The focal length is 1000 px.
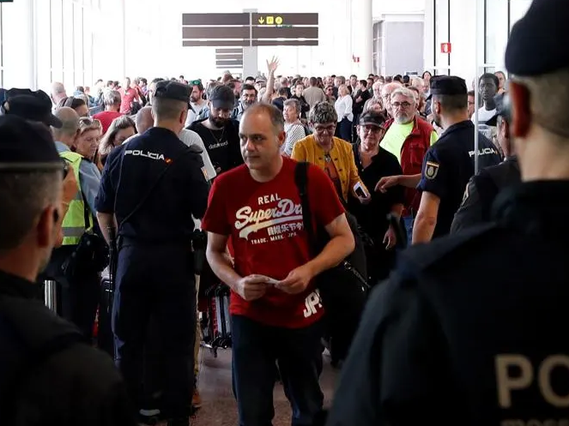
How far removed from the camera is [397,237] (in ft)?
22.7

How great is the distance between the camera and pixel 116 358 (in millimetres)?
5862

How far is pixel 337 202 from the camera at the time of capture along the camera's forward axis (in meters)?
4.41

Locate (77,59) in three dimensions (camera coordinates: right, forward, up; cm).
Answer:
(-524, 2486, 389)

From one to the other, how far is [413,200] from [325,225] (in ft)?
9.19

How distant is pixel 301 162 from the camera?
450 centimetres

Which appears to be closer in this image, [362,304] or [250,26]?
[362,304]

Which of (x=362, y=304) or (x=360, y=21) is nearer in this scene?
(x=362, y=304)

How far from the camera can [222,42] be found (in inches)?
1659

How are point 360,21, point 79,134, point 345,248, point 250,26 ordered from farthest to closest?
1. point 250,26
2. point 360,21
3. point 79,134
4. point 345,248

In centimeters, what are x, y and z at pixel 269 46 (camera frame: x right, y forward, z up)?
(-69, 4334, 733)

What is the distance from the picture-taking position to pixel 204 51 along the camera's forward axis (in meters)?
45.5

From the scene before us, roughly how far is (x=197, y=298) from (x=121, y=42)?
29977 mm

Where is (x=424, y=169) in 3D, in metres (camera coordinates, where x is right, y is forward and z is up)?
(0.80, 5.74, 0.26)

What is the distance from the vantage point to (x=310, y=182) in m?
4.35

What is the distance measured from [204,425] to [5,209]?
14.3ft

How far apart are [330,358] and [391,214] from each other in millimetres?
1273

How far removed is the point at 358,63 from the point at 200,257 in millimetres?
27265

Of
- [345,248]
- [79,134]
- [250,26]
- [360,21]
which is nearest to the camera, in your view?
[345,248]

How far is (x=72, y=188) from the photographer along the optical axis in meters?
4.82

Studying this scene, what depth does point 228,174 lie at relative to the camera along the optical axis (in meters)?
4.47

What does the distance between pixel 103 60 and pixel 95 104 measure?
1453cm

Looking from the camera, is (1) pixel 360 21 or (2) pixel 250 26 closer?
(1) pixel 360 21
